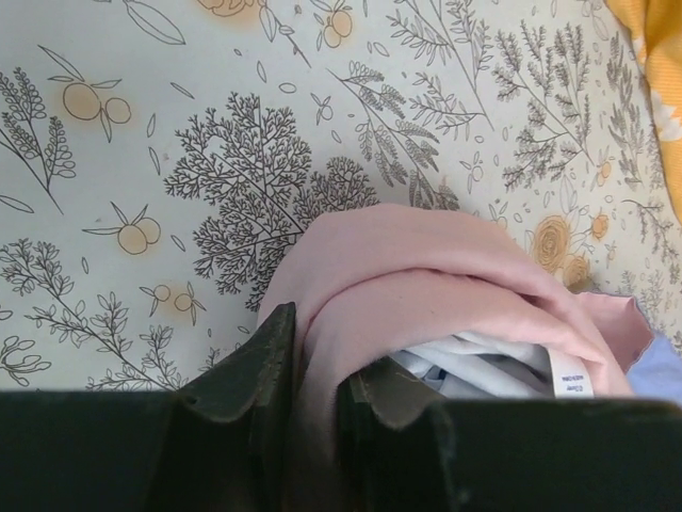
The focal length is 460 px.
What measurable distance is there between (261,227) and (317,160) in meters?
0.037

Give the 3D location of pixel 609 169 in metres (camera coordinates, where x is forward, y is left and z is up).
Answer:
(0.316, -0.181, 0.059)

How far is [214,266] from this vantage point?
0.177 meters

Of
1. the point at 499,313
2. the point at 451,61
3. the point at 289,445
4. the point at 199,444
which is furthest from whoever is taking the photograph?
the point at 451,61

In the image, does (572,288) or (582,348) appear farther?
(572,288)

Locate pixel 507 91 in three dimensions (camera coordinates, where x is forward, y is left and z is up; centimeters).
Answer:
(24.9, -8.9, 8.8)

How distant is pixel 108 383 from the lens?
16.2 centimetres

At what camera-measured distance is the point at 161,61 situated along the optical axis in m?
0.154

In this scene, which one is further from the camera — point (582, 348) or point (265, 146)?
point (265, 146)

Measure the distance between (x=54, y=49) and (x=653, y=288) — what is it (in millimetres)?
432

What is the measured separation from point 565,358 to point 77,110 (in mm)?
170

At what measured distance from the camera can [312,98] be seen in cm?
18.8

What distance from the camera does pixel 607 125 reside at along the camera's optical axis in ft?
1.003

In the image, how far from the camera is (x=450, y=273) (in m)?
0.134

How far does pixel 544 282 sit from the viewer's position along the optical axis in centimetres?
14.1

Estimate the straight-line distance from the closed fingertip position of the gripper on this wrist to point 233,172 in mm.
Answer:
67

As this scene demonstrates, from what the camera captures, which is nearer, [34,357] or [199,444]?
[199,444]

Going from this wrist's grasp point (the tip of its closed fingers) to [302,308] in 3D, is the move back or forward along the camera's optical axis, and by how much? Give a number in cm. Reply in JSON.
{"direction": "back", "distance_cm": 2.4}

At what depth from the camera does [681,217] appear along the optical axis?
15.04 inches

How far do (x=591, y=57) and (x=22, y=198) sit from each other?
1.017ft

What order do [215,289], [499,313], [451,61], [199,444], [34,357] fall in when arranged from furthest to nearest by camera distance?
[451,61] > [215,289] > [34,357] > [499,313] > [199,444]

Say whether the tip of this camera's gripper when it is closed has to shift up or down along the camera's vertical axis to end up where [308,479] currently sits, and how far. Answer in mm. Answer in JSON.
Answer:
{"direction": "down", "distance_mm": 27}

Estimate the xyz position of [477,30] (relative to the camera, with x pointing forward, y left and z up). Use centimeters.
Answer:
(23.1, -6.8, 11.2)

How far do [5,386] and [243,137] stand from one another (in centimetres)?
11.9

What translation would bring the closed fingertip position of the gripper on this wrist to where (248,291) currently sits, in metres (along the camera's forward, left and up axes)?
(0.037, 0.030, 0.006)

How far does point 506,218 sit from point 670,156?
6.80 inches

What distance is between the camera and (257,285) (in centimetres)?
18.8
